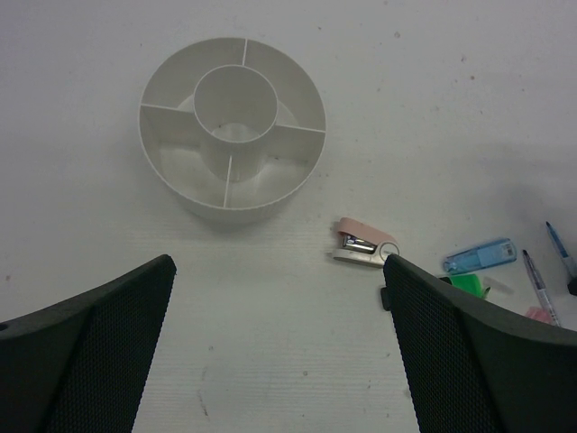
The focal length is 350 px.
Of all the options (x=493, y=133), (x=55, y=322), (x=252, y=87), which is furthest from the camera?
(x=493, y=133)

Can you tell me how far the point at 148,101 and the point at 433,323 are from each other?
0.257 meters

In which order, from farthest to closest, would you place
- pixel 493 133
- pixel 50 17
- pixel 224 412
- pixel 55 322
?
pixel 493 133 → pixel 50 17 → pixel 224 412 → pixel 55 322

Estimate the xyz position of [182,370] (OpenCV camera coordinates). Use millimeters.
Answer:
(-102, 138, 319)

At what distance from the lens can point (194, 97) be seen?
24.5cm

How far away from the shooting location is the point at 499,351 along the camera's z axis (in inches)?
2.78

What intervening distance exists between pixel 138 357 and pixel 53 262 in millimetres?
267

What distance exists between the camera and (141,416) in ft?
1.005

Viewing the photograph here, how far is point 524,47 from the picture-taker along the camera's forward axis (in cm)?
45.8

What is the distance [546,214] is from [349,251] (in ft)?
0.852

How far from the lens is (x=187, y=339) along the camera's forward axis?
32.5cm

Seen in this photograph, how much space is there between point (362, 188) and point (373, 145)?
0.052m

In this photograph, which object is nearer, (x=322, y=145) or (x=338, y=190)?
(x=322, y=145)

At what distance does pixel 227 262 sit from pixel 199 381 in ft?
0.364

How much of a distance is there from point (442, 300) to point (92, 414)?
96mm

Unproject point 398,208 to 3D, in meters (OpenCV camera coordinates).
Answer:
(0.115, -0.011, 0.384)

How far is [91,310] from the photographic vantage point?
9.0 cm

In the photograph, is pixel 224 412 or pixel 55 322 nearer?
pixel 55 322

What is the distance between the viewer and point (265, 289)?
345 mm

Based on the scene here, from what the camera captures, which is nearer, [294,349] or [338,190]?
[294,349]

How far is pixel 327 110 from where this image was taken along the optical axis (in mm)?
394

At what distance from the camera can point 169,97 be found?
0.937ft

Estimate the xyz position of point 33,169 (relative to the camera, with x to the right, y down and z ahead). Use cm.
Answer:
(-24.9, -4.8, 33.2)
